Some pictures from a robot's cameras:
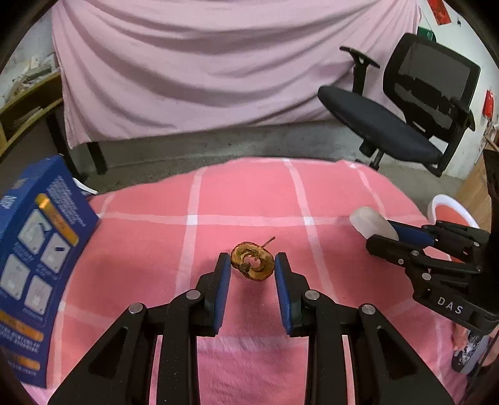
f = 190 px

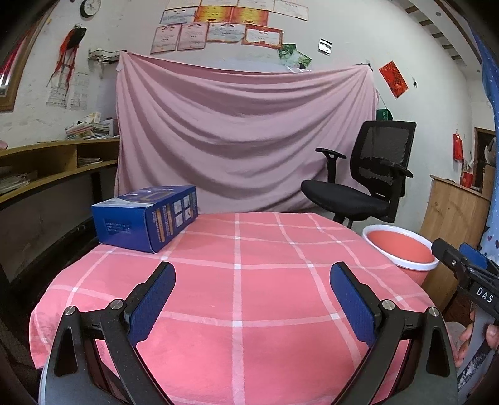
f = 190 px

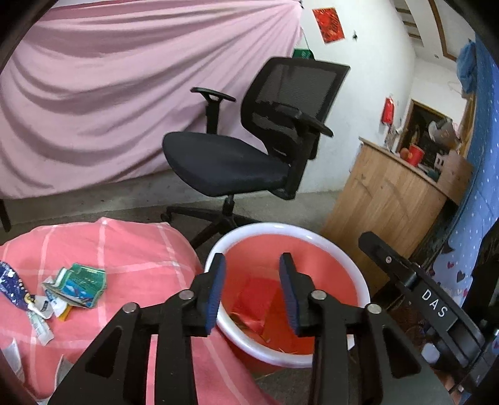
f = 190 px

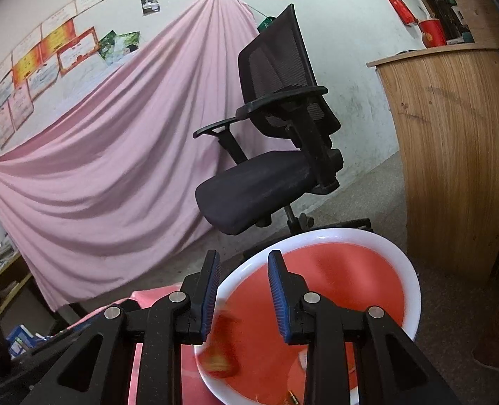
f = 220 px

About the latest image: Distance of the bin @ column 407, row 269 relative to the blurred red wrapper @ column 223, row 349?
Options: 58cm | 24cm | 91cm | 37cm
24cm
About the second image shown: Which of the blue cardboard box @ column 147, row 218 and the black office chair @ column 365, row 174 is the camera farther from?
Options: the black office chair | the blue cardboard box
the black office chair
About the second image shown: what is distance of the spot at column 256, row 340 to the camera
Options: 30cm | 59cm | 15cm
15cm
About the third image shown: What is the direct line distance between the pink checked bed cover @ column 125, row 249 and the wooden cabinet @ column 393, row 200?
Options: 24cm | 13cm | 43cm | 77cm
77cm
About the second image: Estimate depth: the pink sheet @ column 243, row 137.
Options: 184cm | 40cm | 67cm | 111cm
111cm
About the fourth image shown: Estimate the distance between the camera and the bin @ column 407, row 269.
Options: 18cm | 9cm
18cm
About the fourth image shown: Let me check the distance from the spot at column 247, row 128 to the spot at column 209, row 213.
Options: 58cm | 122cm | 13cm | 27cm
58cm
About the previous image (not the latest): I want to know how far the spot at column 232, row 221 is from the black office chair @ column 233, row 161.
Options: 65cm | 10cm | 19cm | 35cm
35cm
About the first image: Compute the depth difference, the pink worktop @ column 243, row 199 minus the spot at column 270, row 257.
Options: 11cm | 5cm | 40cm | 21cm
5cm
